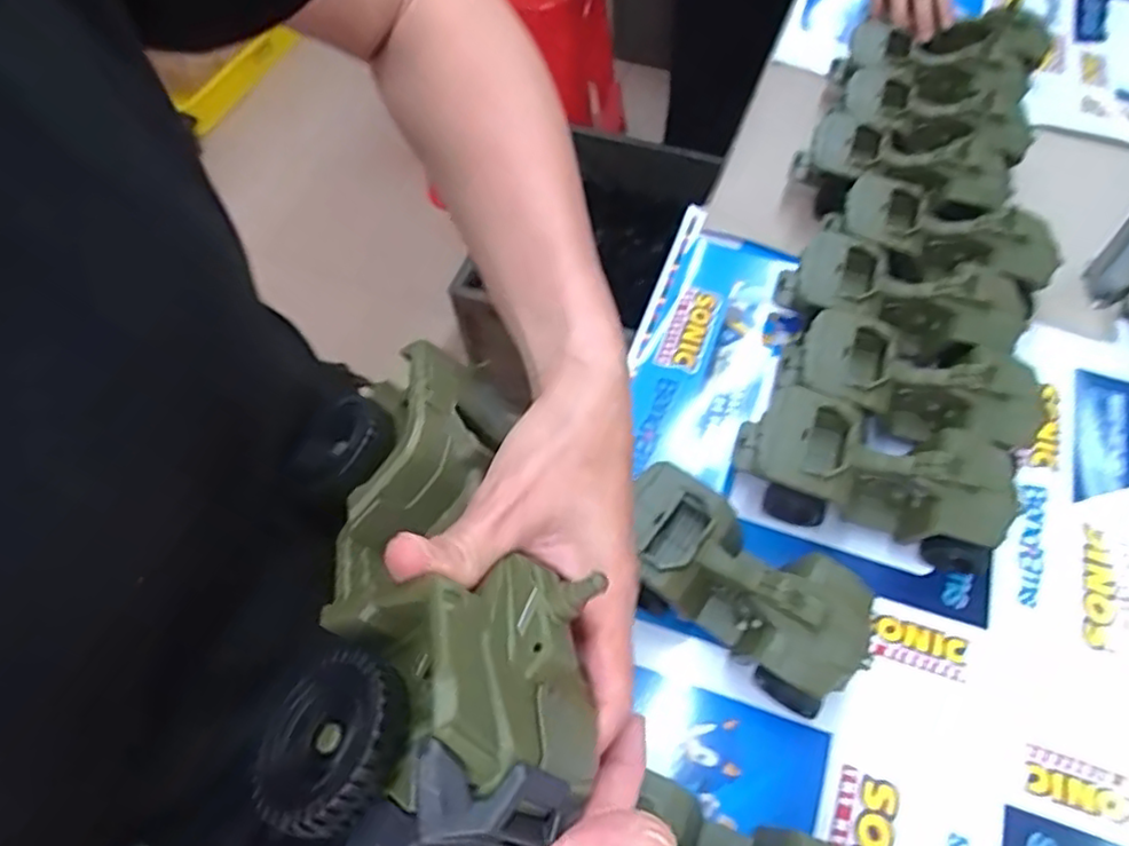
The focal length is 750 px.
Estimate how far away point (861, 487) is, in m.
0.497
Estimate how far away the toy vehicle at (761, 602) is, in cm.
48.8
